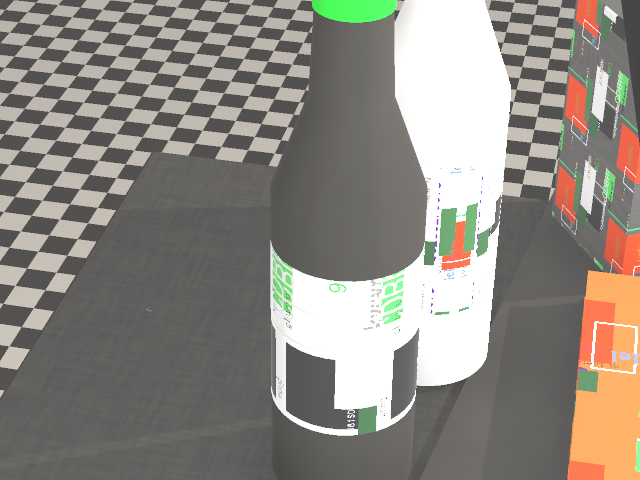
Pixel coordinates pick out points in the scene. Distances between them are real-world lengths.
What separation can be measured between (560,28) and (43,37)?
0.869 m

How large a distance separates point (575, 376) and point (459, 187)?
12.2 cm

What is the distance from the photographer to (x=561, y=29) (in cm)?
264.5

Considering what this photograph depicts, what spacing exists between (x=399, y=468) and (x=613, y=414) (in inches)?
3.81

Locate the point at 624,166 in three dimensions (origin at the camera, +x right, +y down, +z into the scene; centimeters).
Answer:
(14.6, -3.5, 74.6)

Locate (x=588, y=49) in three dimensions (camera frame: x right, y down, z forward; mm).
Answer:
(131, -93, 759)

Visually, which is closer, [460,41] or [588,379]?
[460,41]

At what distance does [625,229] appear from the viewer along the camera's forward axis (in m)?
0.757

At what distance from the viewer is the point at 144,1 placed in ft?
8.912

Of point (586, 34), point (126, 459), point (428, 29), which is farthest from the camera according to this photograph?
point (586, 34)

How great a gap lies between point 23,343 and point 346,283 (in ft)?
4.498

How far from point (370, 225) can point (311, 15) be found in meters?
2.142

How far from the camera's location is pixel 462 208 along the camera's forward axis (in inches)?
25.95

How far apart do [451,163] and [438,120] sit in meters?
0.021

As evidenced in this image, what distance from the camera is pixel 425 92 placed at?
2.074 ft

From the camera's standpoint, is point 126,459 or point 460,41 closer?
point 460,41

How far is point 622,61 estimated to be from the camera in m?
0.730

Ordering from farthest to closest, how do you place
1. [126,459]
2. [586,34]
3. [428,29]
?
[586,34] > [126,459] > [428,29]

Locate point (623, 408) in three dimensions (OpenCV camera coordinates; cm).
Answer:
(13.1, 7.3, 67.2)

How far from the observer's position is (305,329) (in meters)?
0.601

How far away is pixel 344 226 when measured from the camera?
22.43 inches

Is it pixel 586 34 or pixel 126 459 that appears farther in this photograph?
pixel 586 34

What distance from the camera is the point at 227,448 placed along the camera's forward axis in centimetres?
67.7
